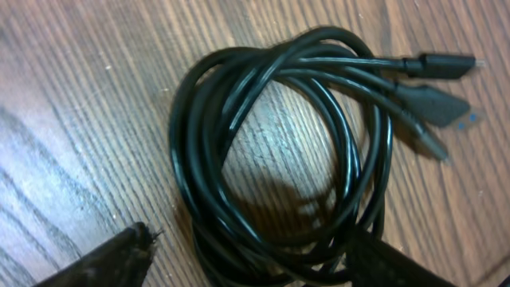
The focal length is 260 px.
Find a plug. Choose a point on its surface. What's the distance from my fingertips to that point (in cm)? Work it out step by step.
Where the fingertips would meet: at (252, 237), depth ~ 9.5 cm
Plug: at (434, 66), depth ~ 10.7 cm
Ahead = object depth - fingertip depth = 10.7 - 9.5 = 1.2 cm
Right of the fingertips ~ 7.6 cm
Down from the fingertips ~ -6.6 cm
Straight-line distance = sqrt(ahead**2 + right**2 + down**2) = sqrt(1.2**2 + 7.6**2 + (-6.6)**2) = 10.1 cm
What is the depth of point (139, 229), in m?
0.084
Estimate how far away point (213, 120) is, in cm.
9.6
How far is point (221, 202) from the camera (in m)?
0.089
